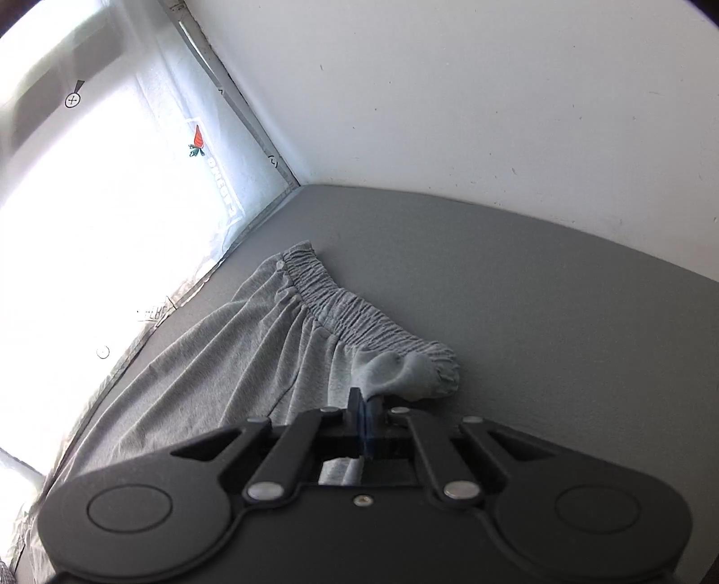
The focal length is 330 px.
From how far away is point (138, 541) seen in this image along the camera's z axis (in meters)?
0.04

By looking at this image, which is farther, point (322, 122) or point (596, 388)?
point (322, 122)

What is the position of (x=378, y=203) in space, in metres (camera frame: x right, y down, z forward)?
(0.013, -0.158, 0.460)

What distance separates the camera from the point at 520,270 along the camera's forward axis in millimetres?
279

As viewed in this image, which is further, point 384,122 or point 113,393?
point 113,393

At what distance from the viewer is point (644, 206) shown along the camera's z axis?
21.0cm

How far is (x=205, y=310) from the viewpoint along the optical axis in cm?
49.9

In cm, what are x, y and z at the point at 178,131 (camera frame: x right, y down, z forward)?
(-32.6, -31.2, 43.9)

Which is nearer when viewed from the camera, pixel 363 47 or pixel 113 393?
pixel 363 47

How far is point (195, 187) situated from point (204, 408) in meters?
0.39

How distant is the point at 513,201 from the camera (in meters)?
0.33

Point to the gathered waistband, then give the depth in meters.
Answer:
(359,314), 0.308 meters

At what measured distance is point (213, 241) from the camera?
0.56 metres

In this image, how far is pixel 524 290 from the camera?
0.865ft

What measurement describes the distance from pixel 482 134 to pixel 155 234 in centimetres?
49.8

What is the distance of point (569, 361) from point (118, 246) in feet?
1.97

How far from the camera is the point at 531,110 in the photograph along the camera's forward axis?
228 millimetres

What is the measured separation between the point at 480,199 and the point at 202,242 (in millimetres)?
472
